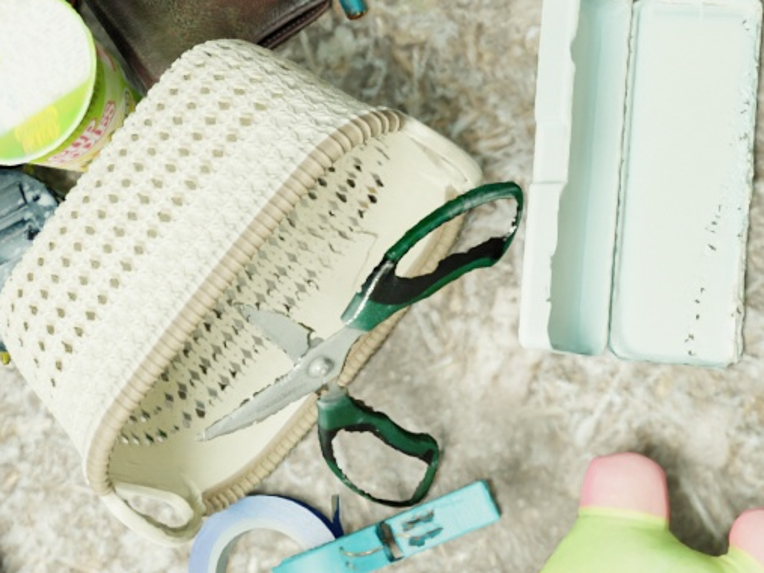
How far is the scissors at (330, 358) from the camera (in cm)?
69.5
